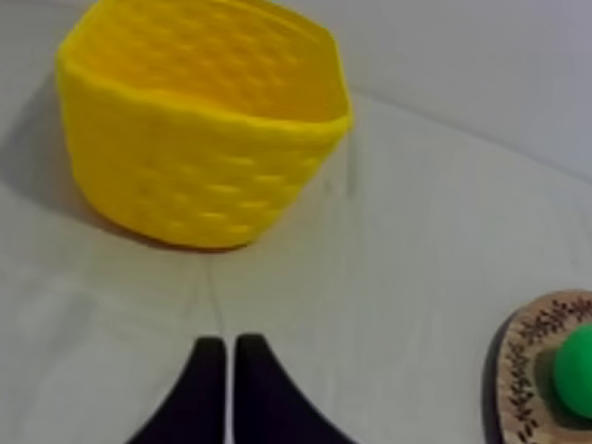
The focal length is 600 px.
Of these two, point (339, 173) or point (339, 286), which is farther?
point (339, 173)

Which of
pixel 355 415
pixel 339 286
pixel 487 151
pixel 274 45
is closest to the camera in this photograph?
pixel 355 415

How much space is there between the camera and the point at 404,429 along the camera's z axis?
1.158 feet

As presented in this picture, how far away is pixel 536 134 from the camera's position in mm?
719

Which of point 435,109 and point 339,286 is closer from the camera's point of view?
point 339,286

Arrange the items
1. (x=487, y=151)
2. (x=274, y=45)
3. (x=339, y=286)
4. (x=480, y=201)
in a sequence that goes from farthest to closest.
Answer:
(x=487, y=151) > (x=480, y=201) > (x=274, y=45) > (x=339, y=286)

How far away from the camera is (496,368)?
0.403m

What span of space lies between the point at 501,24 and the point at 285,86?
0.300 meters

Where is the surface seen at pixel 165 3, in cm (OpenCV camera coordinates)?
(-11.0, -19.2, 49.2)

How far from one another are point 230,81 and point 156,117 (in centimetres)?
23.1

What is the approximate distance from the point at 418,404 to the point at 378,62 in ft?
1.466

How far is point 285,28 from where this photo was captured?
511 millimetres

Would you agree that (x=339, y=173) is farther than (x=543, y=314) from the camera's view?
Yes

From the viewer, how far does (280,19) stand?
0.510m

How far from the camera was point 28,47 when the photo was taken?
1.964ft

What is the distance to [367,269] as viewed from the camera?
1.530ft

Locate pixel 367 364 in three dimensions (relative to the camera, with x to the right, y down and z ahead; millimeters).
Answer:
(48, 92, 386)

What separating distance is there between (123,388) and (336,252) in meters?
0.211

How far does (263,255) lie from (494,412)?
202 mm

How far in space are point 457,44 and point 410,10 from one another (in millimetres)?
69

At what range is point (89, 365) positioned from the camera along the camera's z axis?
12.59 inches

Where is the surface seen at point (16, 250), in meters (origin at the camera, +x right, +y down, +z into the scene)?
(-0.185, 0.018, 0.368)

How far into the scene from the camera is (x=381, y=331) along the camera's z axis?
416mm
